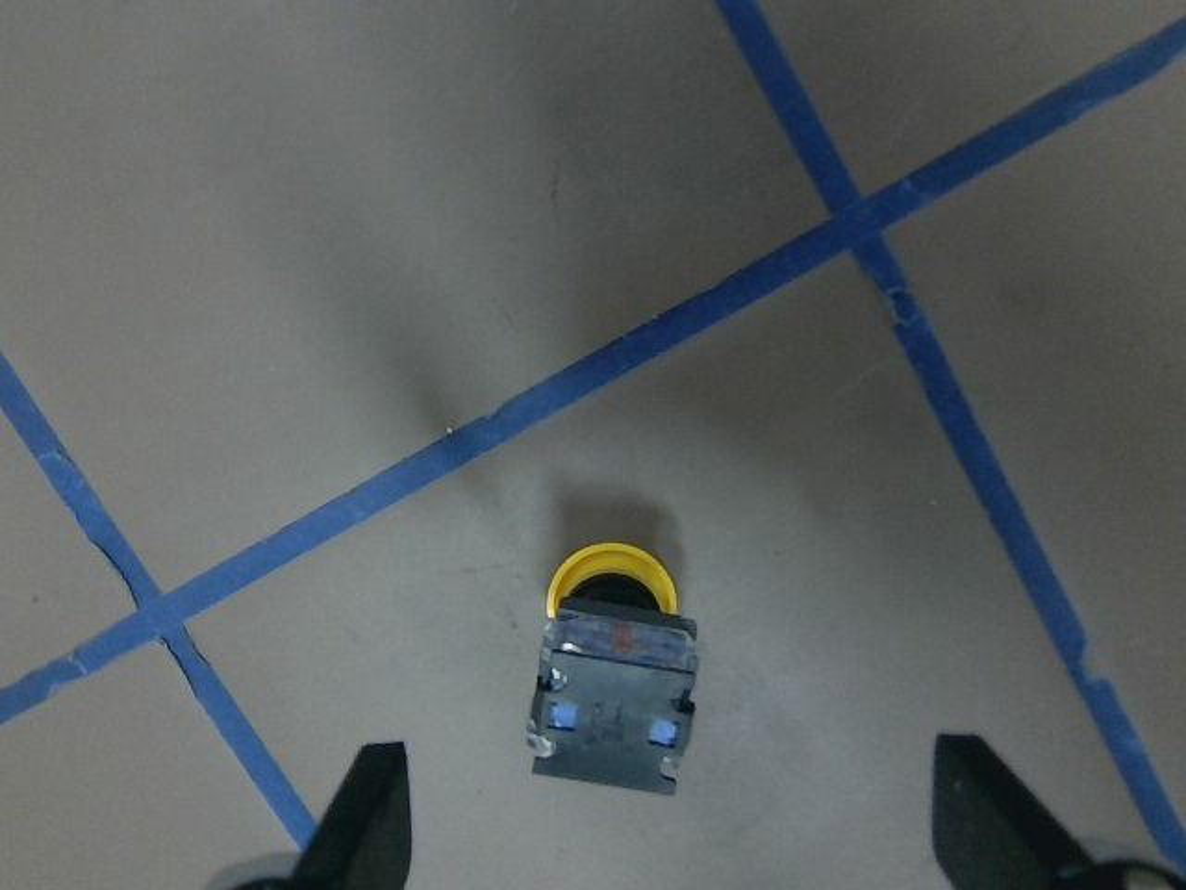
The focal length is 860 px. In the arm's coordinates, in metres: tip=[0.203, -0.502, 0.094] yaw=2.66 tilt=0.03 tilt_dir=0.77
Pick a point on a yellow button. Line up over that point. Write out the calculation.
Yellow button: pixel (612, 692)
Going straight down, the gripper lands at: (655, 678)
Gap right in the picture ≈ -0.009 m
Gap up in the picture ≈ -0.004 m
Picture right, in the arm's axes = (cos(yaw), sin(yaw)) = (cos(2.66), sin(2.66)) = (-0.886, 0.463)
Picture up, in the arm's axes = (-sin(yaw), cos(yaw)) = (-0.463, -0.886)
Move = gap right · picture right + gap up · picture up = -0.009 · (-0.886, 0.463) + (-0.004) · (-0.463, -0.886) = (0.010, -0.001) m
Target = tip + move = (0.203, -0.502) + (0.010, -0.001) = (0.213, -0.503) m
Distance to move = √(0.010² + (-0.001)²) = 0.010 m
Lined up to begin with (within 0.02 m)? 0.010 < 0.02, so yes
